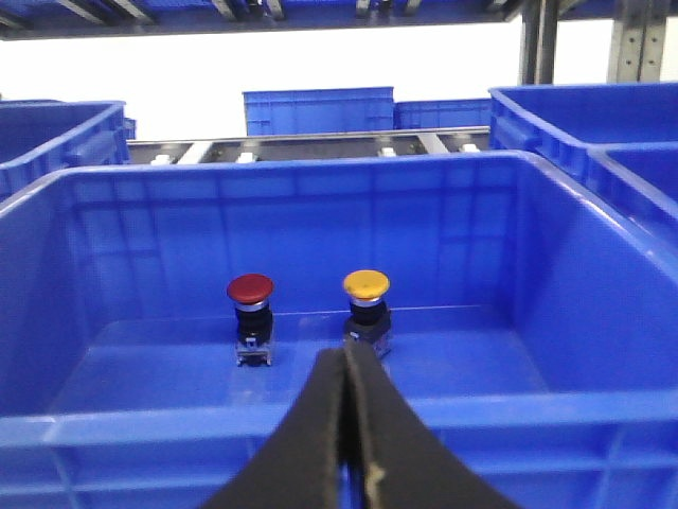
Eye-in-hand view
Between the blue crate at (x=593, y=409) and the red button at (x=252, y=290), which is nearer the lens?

It looks like the blue crate is nearer.

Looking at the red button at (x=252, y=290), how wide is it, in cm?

I'd say 3.9cm.

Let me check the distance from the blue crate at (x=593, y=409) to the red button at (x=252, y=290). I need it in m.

0.297m or so.

